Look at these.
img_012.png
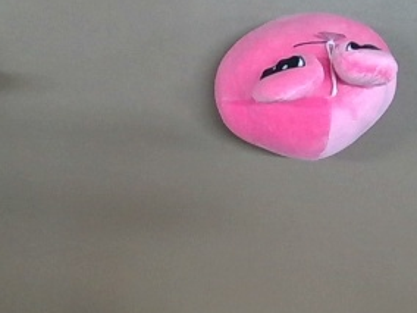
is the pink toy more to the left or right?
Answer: Right
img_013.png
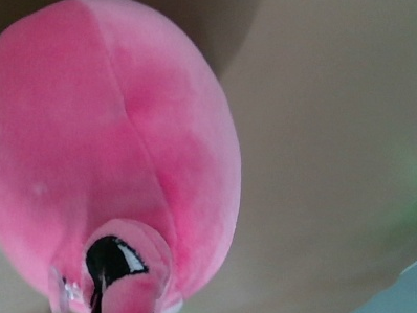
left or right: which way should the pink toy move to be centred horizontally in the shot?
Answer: Right
